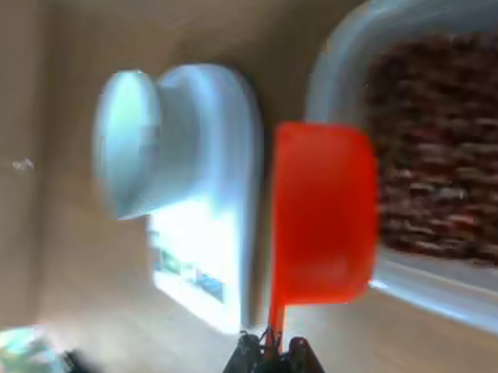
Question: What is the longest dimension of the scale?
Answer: around 8.9 inches

